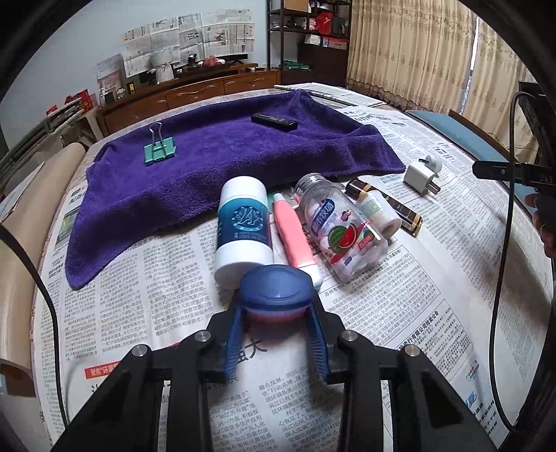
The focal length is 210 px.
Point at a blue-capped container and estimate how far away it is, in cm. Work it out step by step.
Pixel: (275, 294)
Opposite edges: (238, 293), (313, 293)
Size in pixels = 313 − 238 = 75 px
Real size ≈ 3.6 cm
Depth = focal length × real size / size in pixels = 210 × 3.6 / 75 = 10.1 cm
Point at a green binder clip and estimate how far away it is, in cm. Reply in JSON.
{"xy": [163, 150], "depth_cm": 23.2}
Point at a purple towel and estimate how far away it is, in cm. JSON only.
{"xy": [132, 200], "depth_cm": 13.8}
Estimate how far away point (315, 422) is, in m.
0.083
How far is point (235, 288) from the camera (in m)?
0.123
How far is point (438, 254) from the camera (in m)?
0.149
